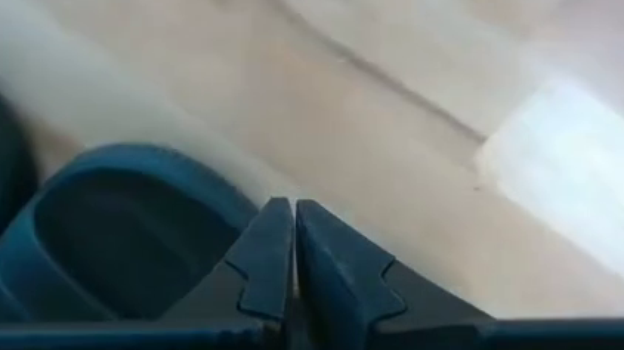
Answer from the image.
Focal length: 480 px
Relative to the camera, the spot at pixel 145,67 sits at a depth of eighteen centimetres.
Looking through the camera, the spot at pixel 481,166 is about eighteen centimetres away.
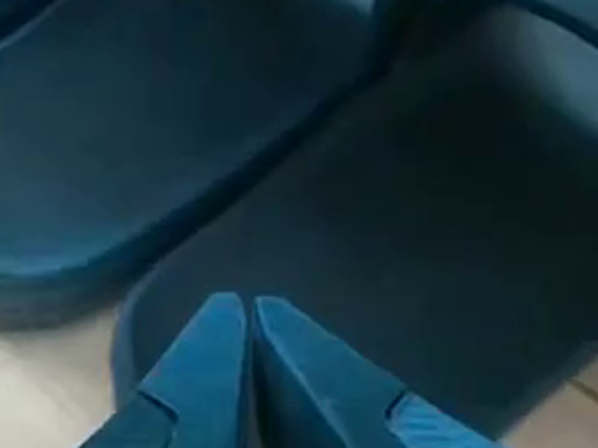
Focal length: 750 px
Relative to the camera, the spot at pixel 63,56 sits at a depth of twenty centimetres.
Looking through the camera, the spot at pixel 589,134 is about twenty-one centimetres away.
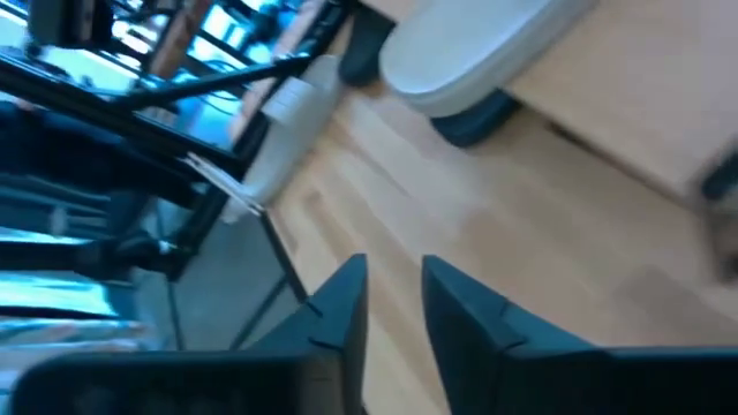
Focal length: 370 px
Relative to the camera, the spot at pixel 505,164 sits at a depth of thirty-six centimetres.
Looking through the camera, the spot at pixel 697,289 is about twenty-four centimetres away.
